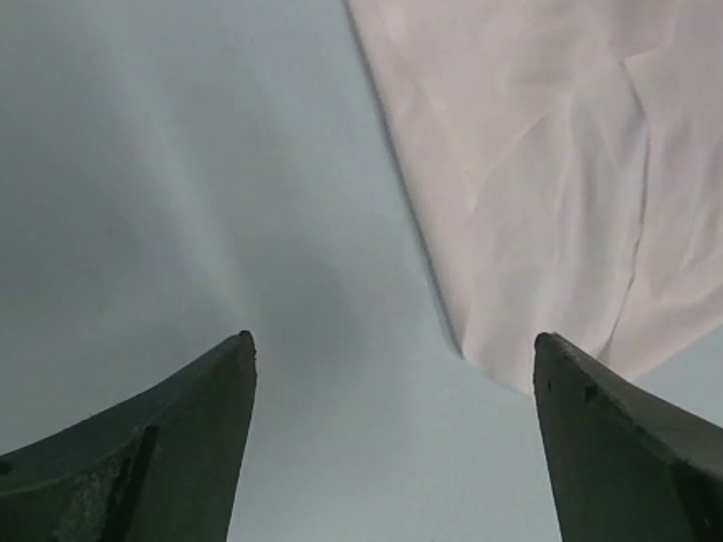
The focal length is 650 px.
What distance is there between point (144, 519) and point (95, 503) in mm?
15

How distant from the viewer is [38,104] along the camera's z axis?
0.157 m

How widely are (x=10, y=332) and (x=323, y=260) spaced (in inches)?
3.19

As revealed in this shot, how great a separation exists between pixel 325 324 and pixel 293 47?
0.079 metres

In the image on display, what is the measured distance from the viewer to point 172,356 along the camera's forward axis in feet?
0.568

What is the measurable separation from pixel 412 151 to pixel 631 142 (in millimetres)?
92

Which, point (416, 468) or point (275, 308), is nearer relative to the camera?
point (275, 308)

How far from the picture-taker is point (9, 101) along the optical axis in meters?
0.155

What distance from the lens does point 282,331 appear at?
185 mm

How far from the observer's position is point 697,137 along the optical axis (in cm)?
24.6

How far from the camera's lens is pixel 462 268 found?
0.207 meters

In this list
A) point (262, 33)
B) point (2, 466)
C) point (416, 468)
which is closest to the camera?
point (2, 466)

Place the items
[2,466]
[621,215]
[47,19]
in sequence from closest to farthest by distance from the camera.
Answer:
[2,466], [47,19], [621,215]

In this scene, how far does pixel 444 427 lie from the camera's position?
20.9 centimetres

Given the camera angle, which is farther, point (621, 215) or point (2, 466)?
point (621, 215)

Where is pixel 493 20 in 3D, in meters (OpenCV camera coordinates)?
(0.043, -0.082, 0.205)

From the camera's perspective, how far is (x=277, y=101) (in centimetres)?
18.0

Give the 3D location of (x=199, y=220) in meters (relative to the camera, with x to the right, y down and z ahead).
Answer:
(-0.043, -0.014, 0.174)

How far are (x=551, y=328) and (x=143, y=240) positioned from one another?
13.8cm

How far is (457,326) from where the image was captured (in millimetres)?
208

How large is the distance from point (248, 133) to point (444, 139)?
2.42 inches

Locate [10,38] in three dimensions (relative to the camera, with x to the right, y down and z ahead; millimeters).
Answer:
(-82, -54, 154)

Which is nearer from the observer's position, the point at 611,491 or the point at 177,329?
the point at 611,491
